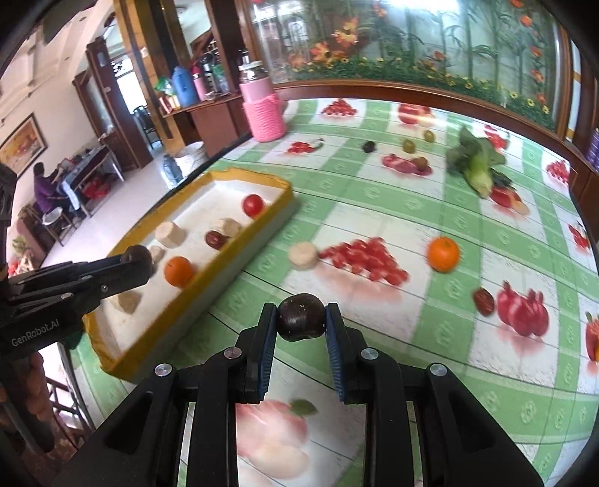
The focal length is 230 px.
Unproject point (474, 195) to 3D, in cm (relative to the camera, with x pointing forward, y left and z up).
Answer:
(26.0, -26.2, 8.1)

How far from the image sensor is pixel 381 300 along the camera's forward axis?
0.641 feet

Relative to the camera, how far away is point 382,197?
0.283 metres

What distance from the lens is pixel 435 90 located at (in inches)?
29.62

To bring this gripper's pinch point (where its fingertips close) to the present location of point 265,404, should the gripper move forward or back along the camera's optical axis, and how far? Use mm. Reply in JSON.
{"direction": "forward", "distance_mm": 23}

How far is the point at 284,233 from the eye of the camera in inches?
10.70

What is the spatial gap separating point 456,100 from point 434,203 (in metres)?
0.949

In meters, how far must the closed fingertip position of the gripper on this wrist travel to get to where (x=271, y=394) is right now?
0.087

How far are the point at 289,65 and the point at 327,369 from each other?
4.857ft

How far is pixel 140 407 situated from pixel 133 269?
108mm

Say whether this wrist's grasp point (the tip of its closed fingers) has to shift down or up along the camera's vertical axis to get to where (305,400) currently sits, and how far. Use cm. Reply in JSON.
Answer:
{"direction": "down", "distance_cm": 8.0}

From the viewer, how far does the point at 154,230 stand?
31.1 cm

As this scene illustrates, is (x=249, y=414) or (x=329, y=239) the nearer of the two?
(x=249, y=414)

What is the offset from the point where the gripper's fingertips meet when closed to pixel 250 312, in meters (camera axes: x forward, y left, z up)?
(0.083, 0.046, -0.023)

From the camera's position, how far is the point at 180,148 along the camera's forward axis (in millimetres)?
1880

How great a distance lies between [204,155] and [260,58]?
0.947 metres

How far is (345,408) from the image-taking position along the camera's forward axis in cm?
14.2

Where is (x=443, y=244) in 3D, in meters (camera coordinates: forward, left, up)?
(0.187, -0.138, 0.006)

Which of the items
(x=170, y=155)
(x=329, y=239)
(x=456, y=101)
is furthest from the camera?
(x=170, y=155)

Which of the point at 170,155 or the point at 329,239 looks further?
the point at 170,155

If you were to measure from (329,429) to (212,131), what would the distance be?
1.775 m

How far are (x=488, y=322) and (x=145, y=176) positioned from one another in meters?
3.590

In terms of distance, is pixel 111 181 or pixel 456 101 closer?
pixel 456 101

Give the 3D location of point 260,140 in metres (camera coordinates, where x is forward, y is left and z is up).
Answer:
(0.468, 0.082, 0.243)

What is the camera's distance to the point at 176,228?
287 millimetres

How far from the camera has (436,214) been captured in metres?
0.248

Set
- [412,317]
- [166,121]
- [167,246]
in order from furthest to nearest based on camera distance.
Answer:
[166,121]
[167,246]
[412,317]
